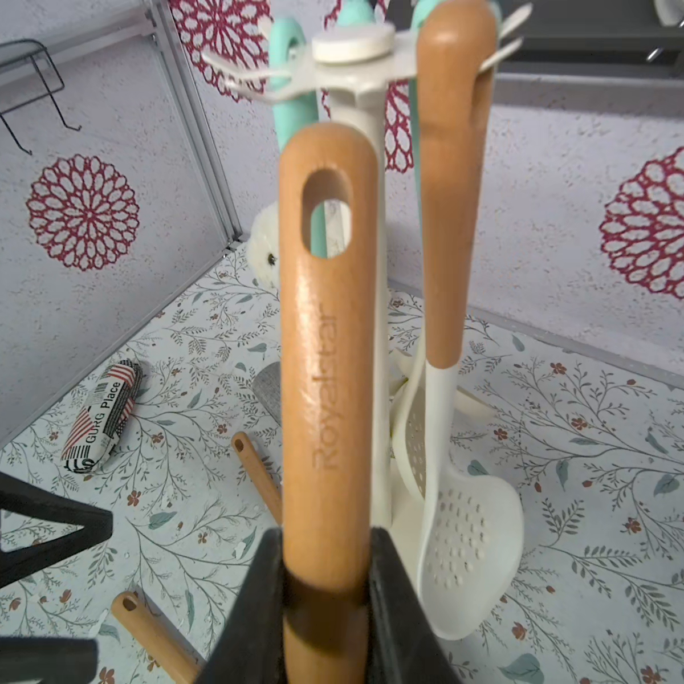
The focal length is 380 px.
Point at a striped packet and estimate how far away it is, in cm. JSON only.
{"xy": [104, 414], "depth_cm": 51.4}
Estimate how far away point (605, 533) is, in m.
0.377
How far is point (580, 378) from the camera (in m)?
0.486
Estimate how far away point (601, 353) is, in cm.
52.3
